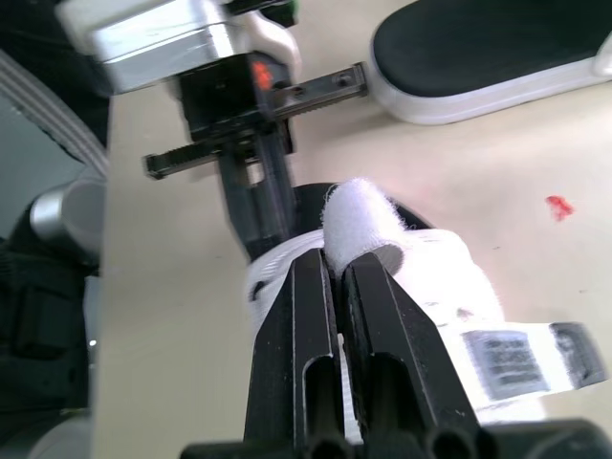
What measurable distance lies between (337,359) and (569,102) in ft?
0.77

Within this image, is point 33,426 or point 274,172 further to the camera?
point 33,426

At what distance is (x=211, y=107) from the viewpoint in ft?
0.50

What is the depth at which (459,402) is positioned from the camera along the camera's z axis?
0.187 ft

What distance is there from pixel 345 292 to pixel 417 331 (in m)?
0.02

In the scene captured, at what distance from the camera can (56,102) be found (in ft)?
2.40

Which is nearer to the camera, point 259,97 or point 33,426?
point 259,97

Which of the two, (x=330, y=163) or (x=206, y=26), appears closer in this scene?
(x=206, y=26)

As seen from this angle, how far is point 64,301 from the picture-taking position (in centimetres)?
33.4

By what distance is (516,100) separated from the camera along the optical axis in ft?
0.69

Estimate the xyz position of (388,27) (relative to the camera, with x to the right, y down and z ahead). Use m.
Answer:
(0.051, -0.129, 0.229)

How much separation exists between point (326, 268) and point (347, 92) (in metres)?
0.10

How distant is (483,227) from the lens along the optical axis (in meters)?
0.20

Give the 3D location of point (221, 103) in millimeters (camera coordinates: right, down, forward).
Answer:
(-35, -54, 152)

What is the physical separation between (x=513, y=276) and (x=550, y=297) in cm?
1.8

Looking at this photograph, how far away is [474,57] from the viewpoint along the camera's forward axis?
209 mm

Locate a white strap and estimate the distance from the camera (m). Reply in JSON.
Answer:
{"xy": [359, 215], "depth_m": 0.089}

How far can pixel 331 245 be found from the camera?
88 mm
